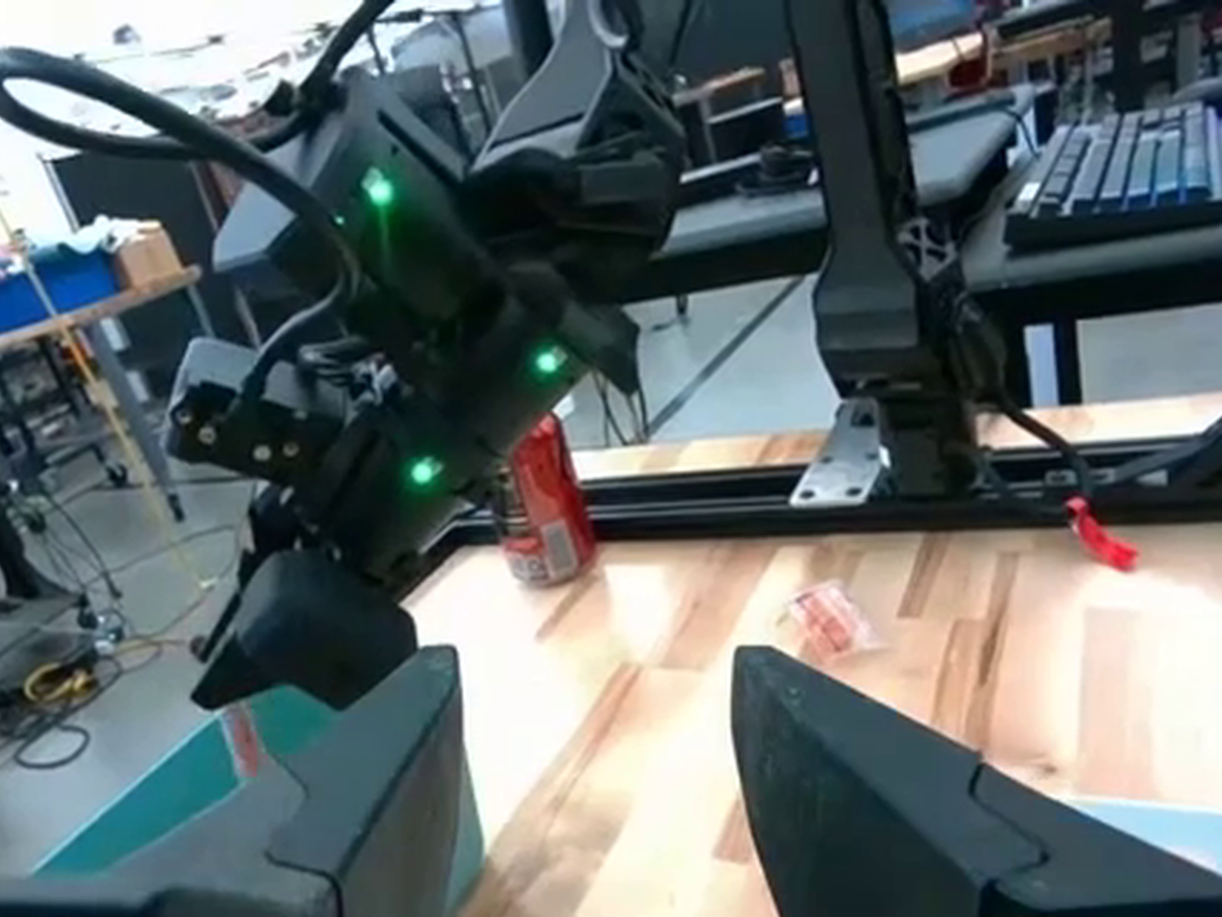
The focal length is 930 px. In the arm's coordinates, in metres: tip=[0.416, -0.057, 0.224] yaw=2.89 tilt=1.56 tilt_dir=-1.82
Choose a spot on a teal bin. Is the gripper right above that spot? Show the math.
Teal bin: pixel (187, 781)
Spot straight below the gripper: below the image
Gap right in the image ≈ -0.213 m
Gap up in the image ≈ 0.267 m
Image right, in the arm's axes = (cos(yaw), sin(yaw)) = (cos(2.89), sin(2.89)) = (-0.969, 0.249)
Image up, in the arm's axes = (-sin(yaw), cos(yaw)) = (-0.249, -0.969)
Move = gap right × image right + gap up × image up = -0.213 × (-0.969, 0.249) + 0.267 × (-0.249, -0.969) = (0.140, -0.312) m
New position = tip + move = (0.416, -0.057) + (0.140, -0.312) = (0.556, -0.369) m
Distance to move = √(0.140² + (-0.312)²) = 0.342 m
Lined up (within 0.02 m)? 0.342 ≥ 0.02, so no
